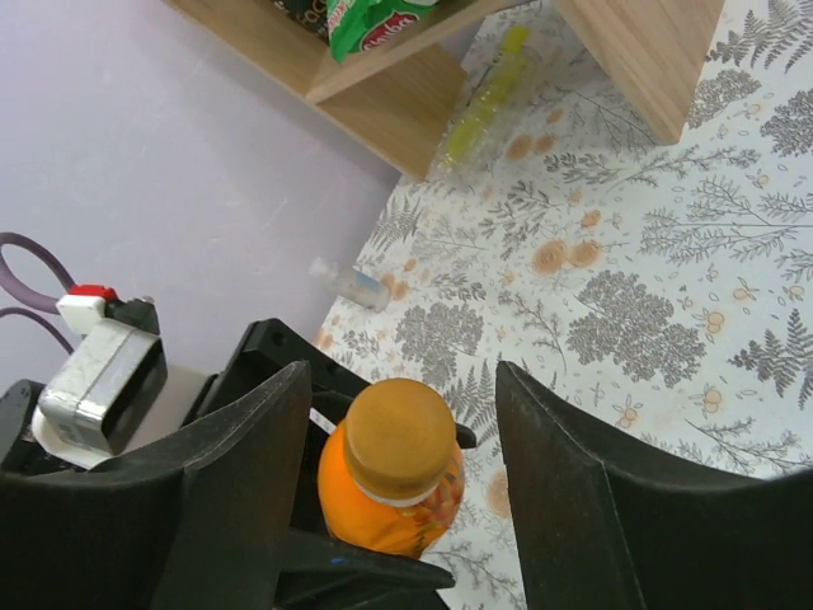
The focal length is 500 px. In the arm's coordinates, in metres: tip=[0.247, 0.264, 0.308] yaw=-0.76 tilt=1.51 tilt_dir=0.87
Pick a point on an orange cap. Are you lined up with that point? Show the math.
Orange cap: pixel (399, 425)
Where the gripper would land, going straight down: (744, 524)
Error right in the picture: about -0.023 m
Error up in the picture: about -0.003 m
Picture right, in the arm's axes = (cos(yaw), sin(yaw)) = (cos(-0.76), sin(-0.76)) = (0.725, -0.689)
Picture up, in the arm's axes = (-sin(yaw), cos(yaw)) = (0.689, 0.725)
Move = error right * picture right + error up * picture up = -0.023 * (0.725, -0.689) + (-0.003) * (0.689, 0.725) = (-0.019, 0.014) m
Goal = tip + move = (0.247, 0.264) + (-0.019, 0.014) = (0.228, 0.278) m
Length of the move = sqrt((-0.019)^2 + 0.014^2) = 0.024 m
Lined up (within 0.02 m)? 0.024 >= 0.02, so no
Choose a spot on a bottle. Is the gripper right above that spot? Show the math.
Bottle: pixel (390, 463)
Where the gripper would land, going straight down: (744, 524)
Error right in the picture: about -0.027 m
Error up in the picture: about -0.016 m, after correcting for the viewing angle (in raw pixels, the point is above the landing spot)
Picture right, in the arm's axes = (cos(yaw), sin(yaw)) = (cos(-0.76), sin(-0.76)) = (0.725, -0.689)
Picture up, in the arm's axes = (-sin(yaw), cos(yaw)) = (0.689, 0.725)
Move = error right * picture right + error up * picture up = -0.027 * (0.725, -0.689) + (-0.016) * (0.689, 0.725) = (-0.031, 0.007) m
Goal = tip + move = (0.247, 0.264) + (-0.031, 0.007) = (0.216, 0.271) m
Length of the move = sqrt((-0.031)^2 + 0.007^2) = 0.032 m
Lined up (within 0.02 m)? 0.032 >= 0.02, so no
